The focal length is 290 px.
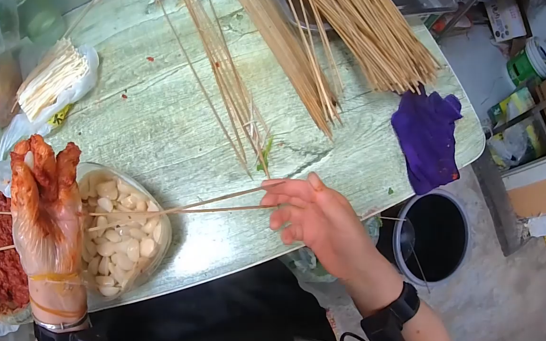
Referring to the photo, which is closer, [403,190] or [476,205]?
[403,190]

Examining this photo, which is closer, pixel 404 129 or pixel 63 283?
pixel 63 283

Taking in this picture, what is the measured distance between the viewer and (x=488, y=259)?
95.9 centimetres

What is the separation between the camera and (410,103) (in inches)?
15.83

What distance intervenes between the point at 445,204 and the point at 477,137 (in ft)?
1.563

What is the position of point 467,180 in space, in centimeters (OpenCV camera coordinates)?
(77.8, 4.6, 98.5)

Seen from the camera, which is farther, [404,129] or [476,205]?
[476,205]

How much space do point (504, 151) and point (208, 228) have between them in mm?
1598

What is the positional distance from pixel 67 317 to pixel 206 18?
463mm

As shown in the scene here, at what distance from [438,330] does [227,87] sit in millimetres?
429

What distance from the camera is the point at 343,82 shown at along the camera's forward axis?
417mm

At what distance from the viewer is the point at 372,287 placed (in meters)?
0.281

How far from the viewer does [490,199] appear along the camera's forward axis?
0.992 metres

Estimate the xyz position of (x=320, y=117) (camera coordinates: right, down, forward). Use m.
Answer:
(0.066, -0.073, 0.396)

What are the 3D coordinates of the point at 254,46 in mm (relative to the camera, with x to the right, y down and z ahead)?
(-28, -190, 420)

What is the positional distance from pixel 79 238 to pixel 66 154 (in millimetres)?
86

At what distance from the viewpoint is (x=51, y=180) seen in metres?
0.219

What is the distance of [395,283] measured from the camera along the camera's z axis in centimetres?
28.5

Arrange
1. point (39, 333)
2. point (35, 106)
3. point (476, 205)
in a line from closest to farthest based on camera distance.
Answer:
point (39, 333), point (35, 106), point (476, 205)

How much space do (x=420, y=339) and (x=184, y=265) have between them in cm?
30.3

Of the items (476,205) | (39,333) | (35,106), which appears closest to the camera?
(39,333)

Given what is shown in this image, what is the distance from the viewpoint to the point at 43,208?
0.731 feet

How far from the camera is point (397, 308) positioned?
278 millimetres
